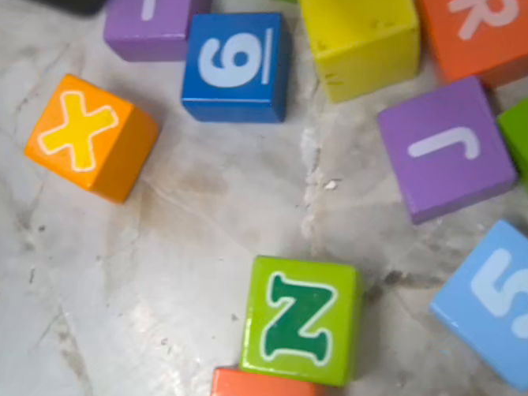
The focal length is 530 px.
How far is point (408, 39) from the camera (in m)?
0.143
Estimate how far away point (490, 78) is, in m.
0.152
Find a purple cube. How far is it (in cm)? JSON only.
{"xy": [448, 156], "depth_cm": 14.3}
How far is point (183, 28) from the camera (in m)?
0.167
